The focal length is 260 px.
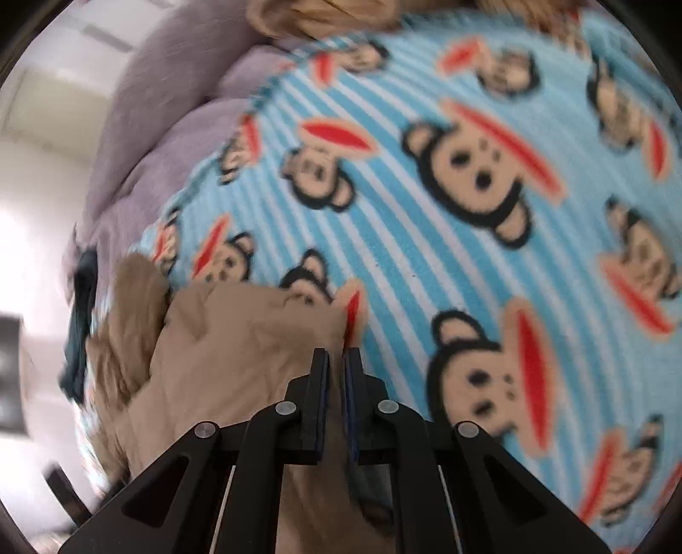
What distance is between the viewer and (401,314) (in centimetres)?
12.3

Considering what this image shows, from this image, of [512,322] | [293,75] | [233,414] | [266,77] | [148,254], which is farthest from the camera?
[148,254]

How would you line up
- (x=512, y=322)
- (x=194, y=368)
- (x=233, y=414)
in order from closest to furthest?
(x=512, y=322) < (x=233, y=414) < (x=194, y=368)

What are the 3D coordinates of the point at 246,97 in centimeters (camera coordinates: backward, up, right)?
(-24.9, 24.3, -10.9)

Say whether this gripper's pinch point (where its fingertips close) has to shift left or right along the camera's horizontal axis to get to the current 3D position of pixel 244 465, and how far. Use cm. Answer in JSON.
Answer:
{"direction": "left", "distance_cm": 2.2}

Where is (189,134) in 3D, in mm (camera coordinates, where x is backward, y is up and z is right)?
(-314, 248, -226)

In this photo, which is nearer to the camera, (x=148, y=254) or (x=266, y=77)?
(x=266, y=77)

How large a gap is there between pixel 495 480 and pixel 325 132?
0.204 metres

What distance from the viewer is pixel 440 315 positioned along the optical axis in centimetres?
11.3

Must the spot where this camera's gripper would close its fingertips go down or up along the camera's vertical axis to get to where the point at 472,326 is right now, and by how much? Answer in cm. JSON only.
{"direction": "up", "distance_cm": 2.1}

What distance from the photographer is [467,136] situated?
108mm

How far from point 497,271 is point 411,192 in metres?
0.058

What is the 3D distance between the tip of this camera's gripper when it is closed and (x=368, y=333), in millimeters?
23

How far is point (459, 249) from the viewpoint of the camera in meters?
0.111

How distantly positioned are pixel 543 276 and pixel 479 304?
0.113ft

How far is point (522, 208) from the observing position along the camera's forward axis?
9.4cm

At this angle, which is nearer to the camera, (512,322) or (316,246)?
(512,322)

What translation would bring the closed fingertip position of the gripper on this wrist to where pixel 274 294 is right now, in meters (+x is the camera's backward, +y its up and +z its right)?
(-0.030, 0.035, -0.037)

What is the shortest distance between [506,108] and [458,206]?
0.075 meters

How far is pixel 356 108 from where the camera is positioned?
14.5cm

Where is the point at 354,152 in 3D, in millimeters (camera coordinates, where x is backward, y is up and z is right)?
(-146, 86, 12)

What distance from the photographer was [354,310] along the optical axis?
0.137 m

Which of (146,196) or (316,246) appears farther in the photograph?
(146,196)

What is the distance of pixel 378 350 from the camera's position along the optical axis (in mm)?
126

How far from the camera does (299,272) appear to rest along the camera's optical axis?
6.40 inches

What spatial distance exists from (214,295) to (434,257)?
0.478ft

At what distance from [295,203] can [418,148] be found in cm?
9.1
